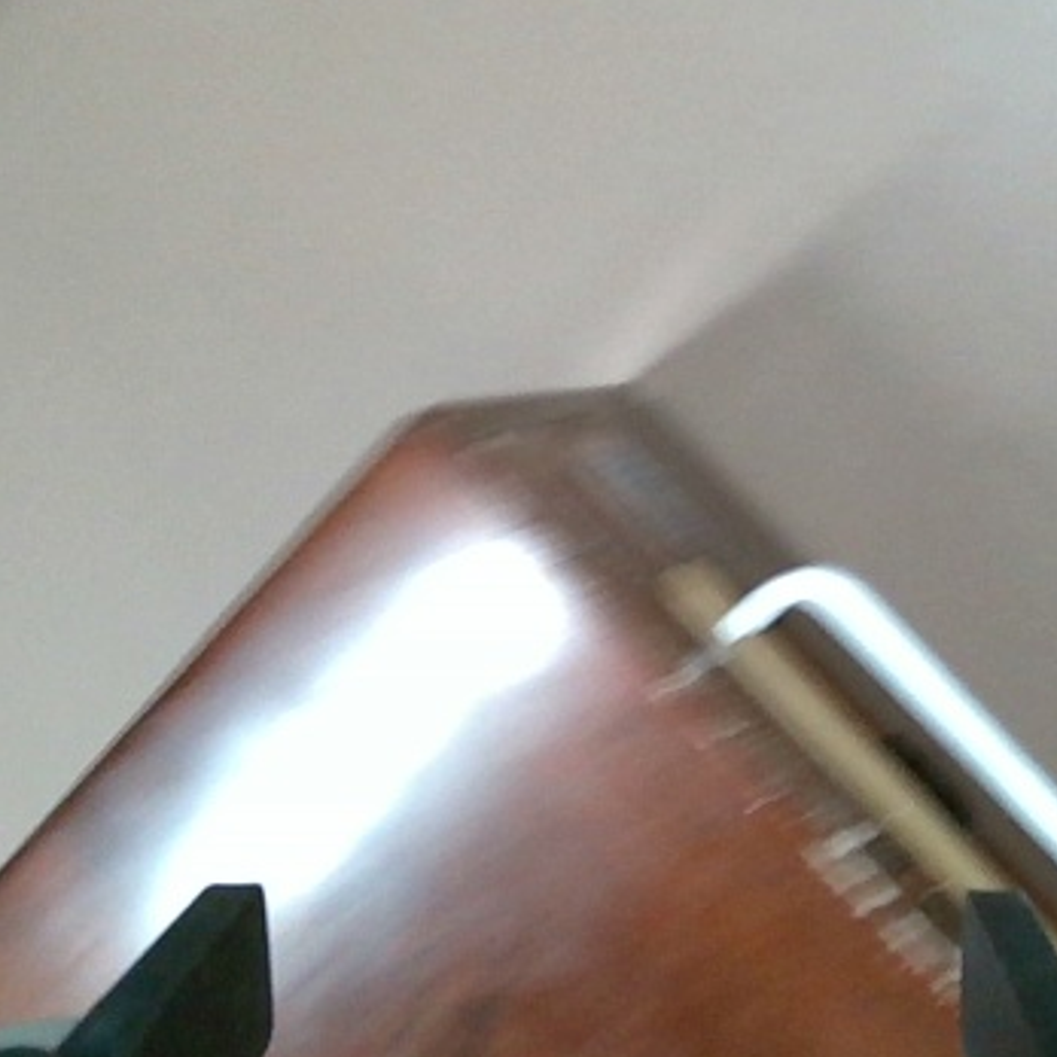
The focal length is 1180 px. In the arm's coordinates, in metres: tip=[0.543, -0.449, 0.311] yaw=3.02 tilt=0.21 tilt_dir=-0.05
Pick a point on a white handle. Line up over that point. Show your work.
White handle: pixel (851, 613)
Where the gripper would land: (758, 699)
Offset right in the picture ≈ 0.021 m
Offset up in the picture ≈ 0.017 m
Picture right, in the arm's axes = (cos(yaw), sin(yaw)) = (cos(3.02), sin(3.02)) = (-0.993, 0.121)
Picture up, in the arm's axes = (-sin(yaw), cos(yaw)) = (-0.121, -0.993)
Move = offset right * picture right + offset up * picture up = 0.021 * (-0.993, 0.121) + 0.017 * (-0.121, -0.993) = (-0.023, -0.014) m
New position = tip + move = (0.543, -0.449) + (-0.023, -0.014) = (0.520, -0.463) m
Distance to move = sqrt((-0.023)^2 + (-0.014)^2) = 0.027 m
Lined up to begin with (within 0.02 m)? 0.027 >= 0.02, so no
